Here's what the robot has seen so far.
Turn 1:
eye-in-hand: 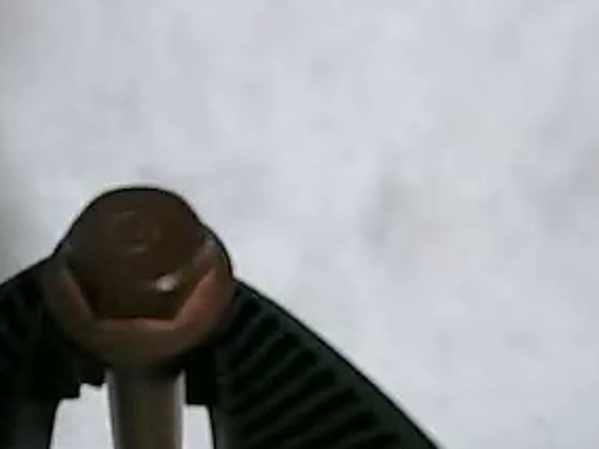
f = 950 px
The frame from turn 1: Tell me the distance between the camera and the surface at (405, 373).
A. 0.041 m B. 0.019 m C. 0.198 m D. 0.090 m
C
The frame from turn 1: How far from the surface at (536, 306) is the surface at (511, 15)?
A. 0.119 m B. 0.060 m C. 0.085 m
B
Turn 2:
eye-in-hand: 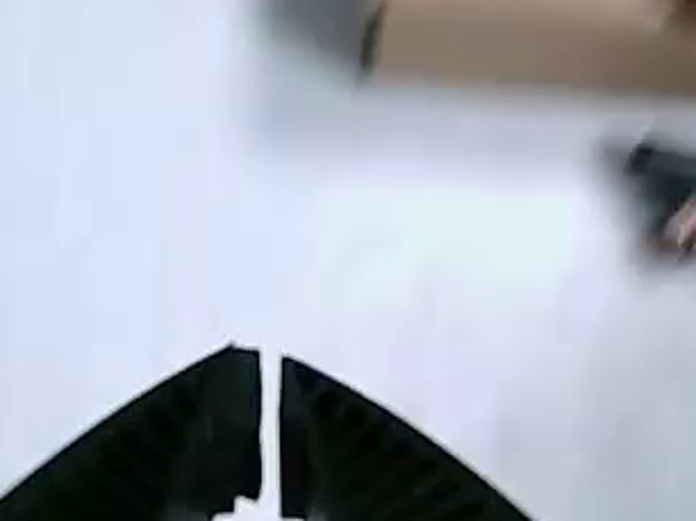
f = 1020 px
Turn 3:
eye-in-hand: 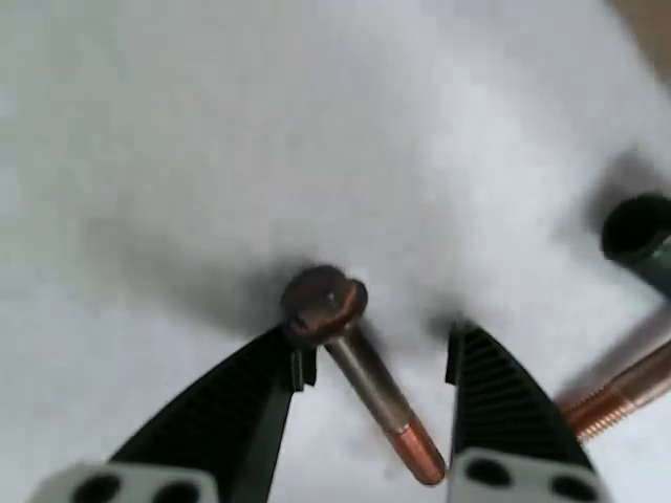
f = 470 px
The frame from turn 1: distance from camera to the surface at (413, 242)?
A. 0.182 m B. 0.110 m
A
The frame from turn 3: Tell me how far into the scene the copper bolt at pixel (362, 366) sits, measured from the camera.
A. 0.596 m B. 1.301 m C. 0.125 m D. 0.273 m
C
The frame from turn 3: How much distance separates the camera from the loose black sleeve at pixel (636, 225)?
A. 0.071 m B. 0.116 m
B
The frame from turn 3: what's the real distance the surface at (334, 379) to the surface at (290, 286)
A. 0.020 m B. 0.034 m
B
